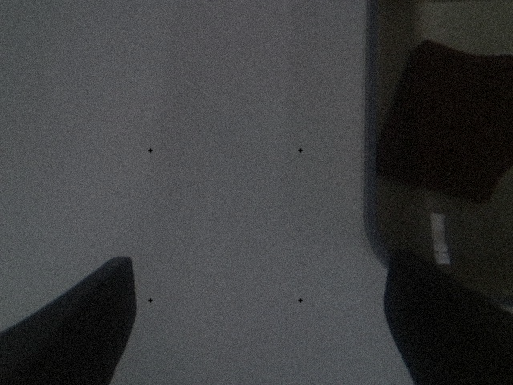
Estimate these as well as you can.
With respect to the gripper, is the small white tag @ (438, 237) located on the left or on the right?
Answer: Right.
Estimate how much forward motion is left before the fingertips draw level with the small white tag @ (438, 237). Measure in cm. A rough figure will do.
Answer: 27 cm.
